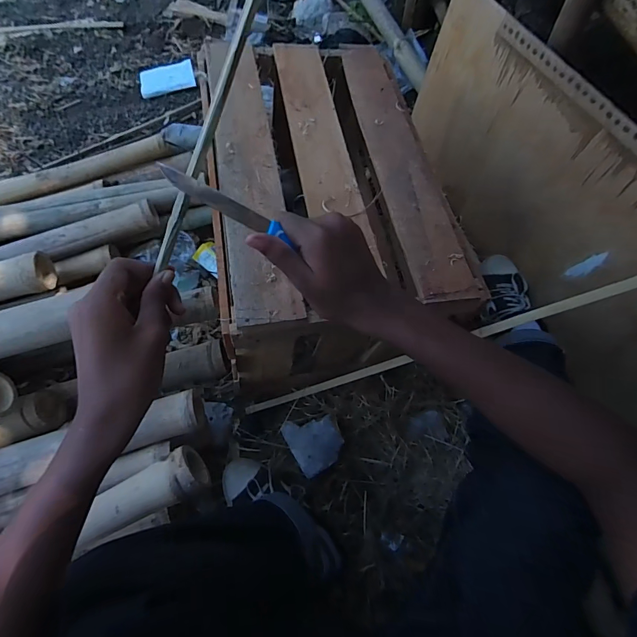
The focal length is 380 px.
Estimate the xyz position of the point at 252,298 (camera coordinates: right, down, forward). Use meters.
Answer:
(-0.082, -0.025, 0.466)

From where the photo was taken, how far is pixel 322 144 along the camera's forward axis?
2.002 ft

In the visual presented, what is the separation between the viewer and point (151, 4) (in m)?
1.398

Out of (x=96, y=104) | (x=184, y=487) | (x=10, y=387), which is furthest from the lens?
(x=96, y=104)

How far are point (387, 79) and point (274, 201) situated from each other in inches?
15.15

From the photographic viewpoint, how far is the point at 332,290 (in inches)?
11.98

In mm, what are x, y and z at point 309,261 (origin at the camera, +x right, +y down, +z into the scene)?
(-7, -46, 301)

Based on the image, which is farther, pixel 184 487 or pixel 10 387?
pixel 10 387

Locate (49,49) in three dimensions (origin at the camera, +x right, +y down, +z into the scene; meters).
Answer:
(-0.953, -0.951, 1.329)

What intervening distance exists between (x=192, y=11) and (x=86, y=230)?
103.5cm

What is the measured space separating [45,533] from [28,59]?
1.706 meters

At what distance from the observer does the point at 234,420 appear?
0.792m

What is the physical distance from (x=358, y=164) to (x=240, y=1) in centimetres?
105.0

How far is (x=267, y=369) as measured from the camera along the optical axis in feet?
2.205

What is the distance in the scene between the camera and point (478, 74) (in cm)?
76.1

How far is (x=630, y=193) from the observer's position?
0.552 meters

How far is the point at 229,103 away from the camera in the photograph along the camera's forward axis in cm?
61.3

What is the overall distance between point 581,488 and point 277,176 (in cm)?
51.1

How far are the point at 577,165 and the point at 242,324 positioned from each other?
603 mm

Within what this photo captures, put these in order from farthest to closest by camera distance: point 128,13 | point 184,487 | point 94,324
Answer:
point 128,13, point 184,487, point 94,324

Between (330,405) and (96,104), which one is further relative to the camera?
(96,104)

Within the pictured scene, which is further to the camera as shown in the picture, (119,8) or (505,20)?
(119,8)

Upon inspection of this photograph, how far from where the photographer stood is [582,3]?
608 mm
